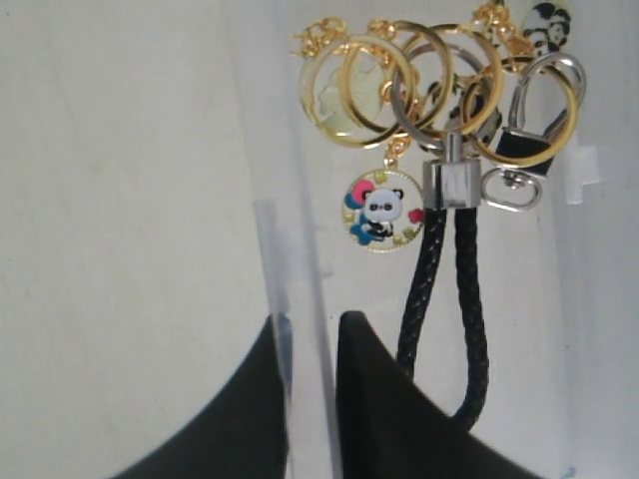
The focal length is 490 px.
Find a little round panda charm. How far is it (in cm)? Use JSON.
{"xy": [384, 212], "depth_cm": 14.4}
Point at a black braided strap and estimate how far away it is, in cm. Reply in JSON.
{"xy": [443, 298], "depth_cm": 24.1}
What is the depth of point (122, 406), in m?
0.242
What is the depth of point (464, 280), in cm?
13.7
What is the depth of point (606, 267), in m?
0.241
